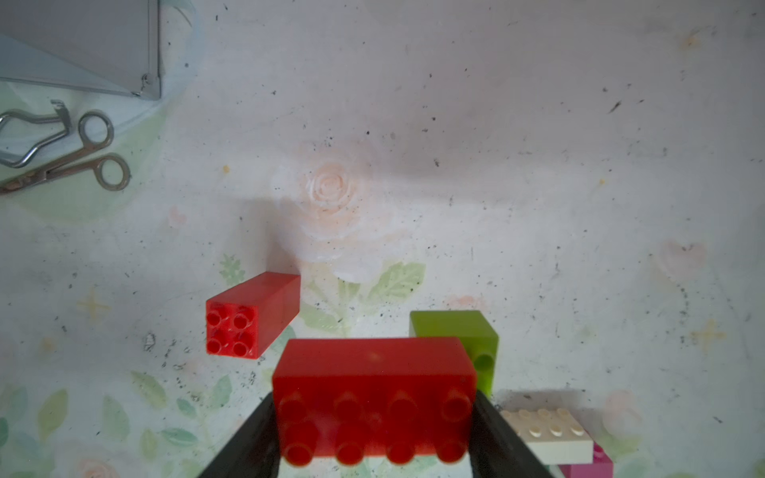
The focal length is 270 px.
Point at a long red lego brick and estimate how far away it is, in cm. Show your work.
Pixel: (373, 373)
Endpoints: (274, 403), (474, 399)
Span in the image = √((474 − 274)² + (403 − 399)²) = 200 px
Real span ≈ 6.2 cm
Depth = focal length × real span / span in the image = 270 × 6.2 / 200 = 8.4 cm
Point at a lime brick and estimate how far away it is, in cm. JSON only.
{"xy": [467, 335], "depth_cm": 10.5}
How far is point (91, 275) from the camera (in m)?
0.243
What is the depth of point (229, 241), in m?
0.231
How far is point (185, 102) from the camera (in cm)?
21.7
